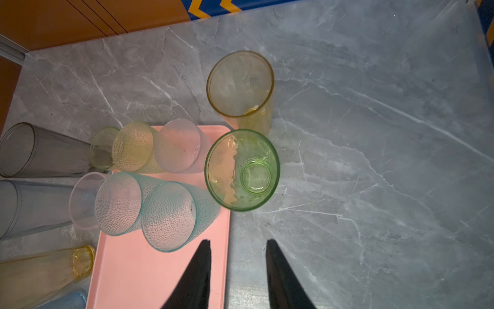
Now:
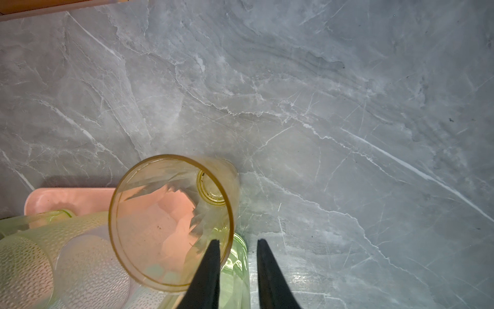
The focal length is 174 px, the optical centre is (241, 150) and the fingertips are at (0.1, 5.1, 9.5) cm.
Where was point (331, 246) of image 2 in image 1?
[342, 174]
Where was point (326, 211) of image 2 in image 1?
[337, 146]
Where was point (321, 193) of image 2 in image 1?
[333, 133]
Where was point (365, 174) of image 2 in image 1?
[368, 119]
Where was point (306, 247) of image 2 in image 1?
[321, 175]
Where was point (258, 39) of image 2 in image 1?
[287, 36]
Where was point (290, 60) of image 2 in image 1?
[309, 47]
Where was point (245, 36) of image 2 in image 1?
[279, 34]
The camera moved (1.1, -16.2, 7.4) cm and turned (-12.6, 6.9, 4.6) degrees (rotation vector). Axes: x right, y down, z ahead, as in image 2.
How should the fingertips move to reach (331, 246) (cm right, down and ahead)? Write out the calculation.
Match in image 1: (342, 174)
Lens distortion: small
Corrected for the turn = (342, 174) rotated by (12.6, -6.9, -4.6) degrees = (316, 128)
Parallax in y = 128 - 246 = -118 px
Pixels from centre = 128 - 150 = -22 px
Depth = (focal length * move down - pixels from centre * move ahead) / parallax = (174 * (-16.2) - (-22) * 7.4) / (-118) = (-2818.8 - (-162.8)) / (-118) = -2656 / (-118) = 22.5 cm
Right of the camera ~ 11.7 cm
Down from the camera ~ 11.6 cm
From the fingertips = (right, down, depth) - fingertips = (11.7, 11.6, 22.5) - (0.1, 5.1, 9.5) = (11.6, 6.5, 13.0) cm
Between the fingers? no
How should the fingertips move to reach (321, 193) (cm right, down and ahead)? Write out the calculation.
Match in image 1: (333, 133)
Lens distortion: small
Corrected for the turn = (333, 133) rotated by (12.6, -6.9, -4.6) degrees = (308, 88)
Parallax in y = 88 - 193 = -105 px
Pixels from centre = 88 - 150 = -62 px
Depth = (focal length * move down - pixels from centre * move ahead) / parallax = (174 * (-16.2) - (-62) * 7.4) / (-105) = (-2818.8 - (-458.8)) / (-105) = -2360 / (-105) = 22.5 cm
Right of the camera ~ 10.4 cm
Down from the camera ~ 5.2 cm
From the fingertips = (right, down, depth) - fingertips = (10.4, 5.2, 22.5) - (0.1, 5.1, 9.5) = (10.3, 0.1, 13.0) cm
Between the fingers? no
